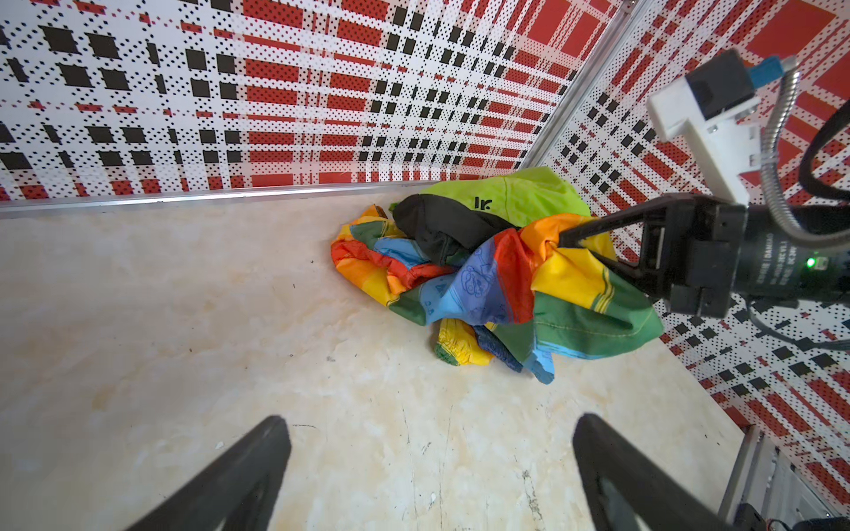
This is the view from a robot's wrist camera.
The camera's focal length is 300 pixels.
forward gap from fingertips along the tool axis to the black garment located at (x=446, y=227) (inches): 10
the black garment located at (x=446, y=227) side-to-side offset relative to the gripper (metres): right by 0.02
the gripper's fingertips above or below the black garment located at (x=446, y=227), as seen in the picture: below
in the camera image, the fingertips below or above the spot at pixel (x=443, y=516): above
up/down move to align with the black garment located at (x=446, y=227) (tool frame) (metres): down by 0.03
